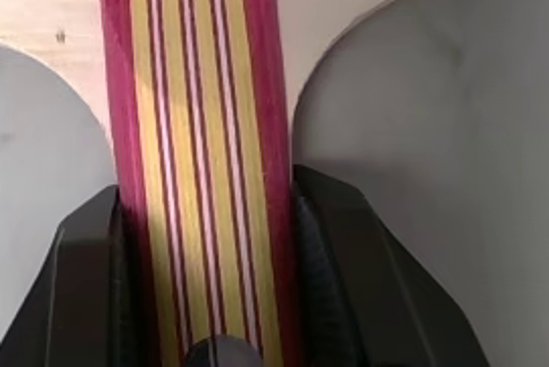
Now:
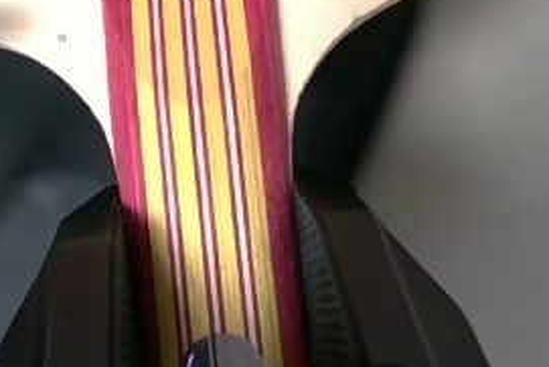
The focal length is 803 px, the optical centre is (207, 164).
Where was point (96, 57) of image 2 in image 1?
moved
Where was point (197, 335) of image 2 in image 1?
moved
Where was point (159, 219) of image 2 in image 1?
moved
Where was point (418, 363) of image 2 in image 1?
on the gripper
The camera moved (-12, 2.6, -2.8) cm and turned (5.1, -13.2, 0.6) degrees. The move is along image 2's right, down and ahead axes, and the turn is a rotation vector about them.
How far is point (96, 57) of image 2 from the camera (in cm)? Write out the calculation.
Same point in image 1: it moved, so can't triangulate
Depth by eye ≈ 12.0 cm
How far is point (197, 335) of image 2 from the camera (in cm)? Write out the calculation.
Same point in image 1: it moved, so can't triangulate
Depth by eye ≈ 11.6 cm
